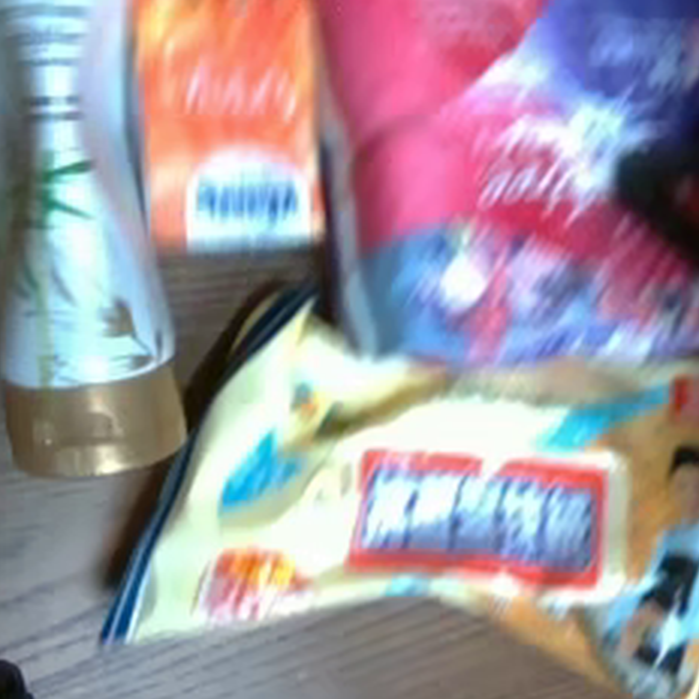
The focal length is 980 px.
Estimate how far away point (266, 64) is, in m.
0.264
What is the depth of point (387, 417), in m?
0.321
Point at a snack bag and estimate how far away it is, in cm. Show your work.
Location: (221, 19)
Edges: (140, 106), (314, 99)
Size in pixels = √((314 − 140)² + (106 − 99)²) = 174 px
Actual size ≈ 4.6 cm
Distance = focal length × actual size ÷ size in pixels = 980 × 4.6 ÷ 174 = 25.9 cm
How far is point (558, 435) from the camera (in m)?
0.336
